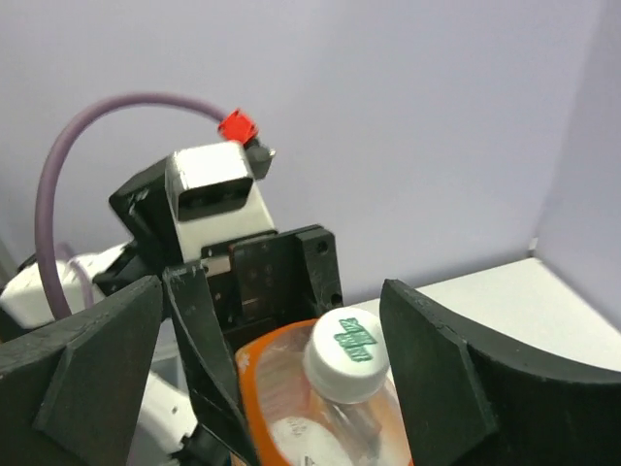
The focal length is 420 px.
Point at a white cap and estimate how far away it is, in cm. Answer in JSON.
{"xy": [345, 351], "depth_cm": 14.4}
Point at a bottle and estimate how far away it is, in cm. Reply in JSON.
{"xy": [322, 412], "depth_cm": 16.6}
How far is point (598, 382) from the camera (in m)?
0.051
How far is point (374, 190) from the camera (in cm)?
77.2
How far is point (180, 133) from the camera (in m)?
0.627
